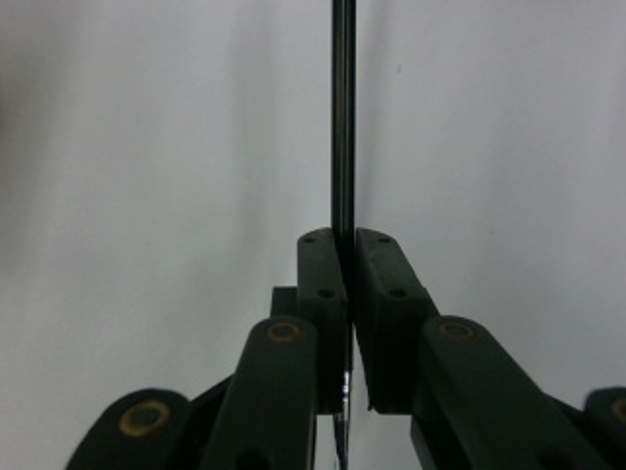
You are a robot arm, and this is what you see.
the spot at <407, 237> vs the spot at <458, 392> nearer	spot at <458, 392>
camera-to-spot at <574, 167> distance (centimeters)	14.7
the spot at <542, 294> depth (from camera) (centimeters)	14.6
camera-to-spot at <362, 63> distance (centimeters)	14.5
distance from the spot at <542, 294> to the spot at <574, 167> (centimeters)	4.5
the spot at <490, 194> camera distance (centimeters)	14.6
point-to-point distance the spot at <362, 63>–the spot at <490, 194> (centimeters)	6.3
